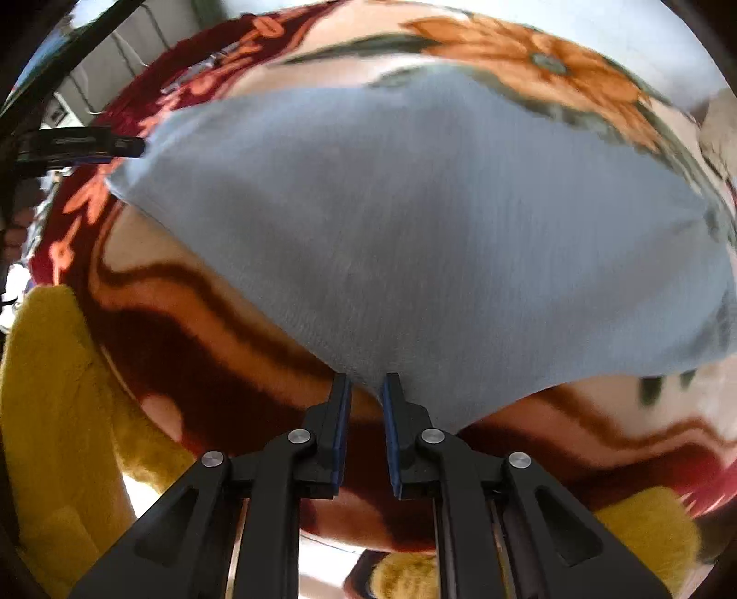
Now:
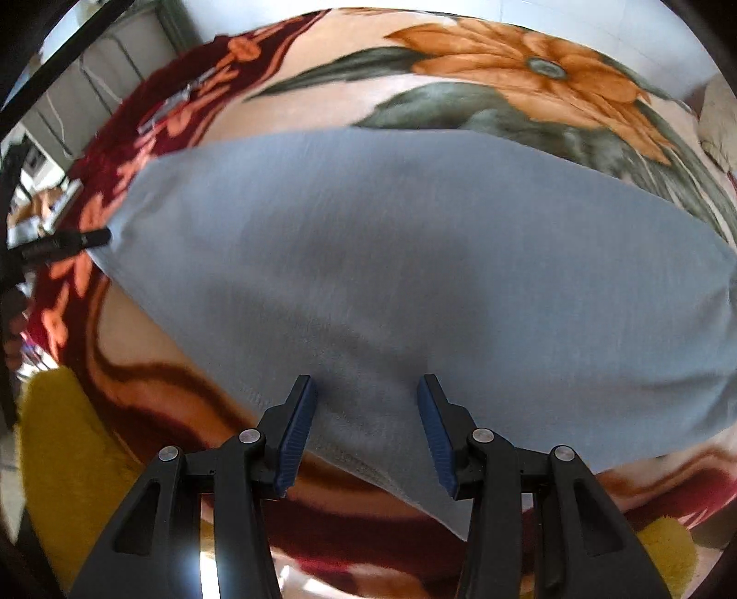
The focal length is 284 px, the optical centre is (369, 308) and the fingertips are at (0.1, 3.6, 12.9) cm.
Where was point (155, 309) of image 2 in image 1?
[169, 220]
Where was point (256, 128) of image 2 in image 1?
[275, 89]
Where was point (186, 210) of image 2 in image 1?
[207, 144]
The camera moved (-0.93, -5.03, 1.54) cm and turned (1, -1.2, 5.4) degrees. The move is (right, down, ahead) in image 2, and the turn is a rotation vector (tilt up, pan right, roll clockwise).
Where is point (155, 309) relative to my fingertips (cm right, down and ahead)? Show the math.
Same point in image 1: (169, 220)
Lens distortion: too large to triangulate
Estimated depth ~ 15.2 cm
Right of the camera ~ -14.4 cm
Down from the camera ~ 0.1 cm
Offset = (right, down, depth) - fingertips = (-14.4, 0.1, 15.2) - (0.1, 3.6, 12.9) = (-14.5, -3.5, 2.3) cm
Between the fingers? no
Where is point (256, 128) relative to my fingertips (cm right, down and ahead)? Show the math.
Same point in image 1: (275, 89)
Lens distortion: too large to triangulate
Estimated depth ~ 22.1 cm
Right of the camera ~ -11.0 cm
Down from the camera ~ -17.7 cm
Offset = (right, down, depth) - fingertips = (-11.0, -17.7, 22.1) - (0.1, 3.6, 12.9) = (-11.1, -21.3, 9.2) cm
Between the fingers? no
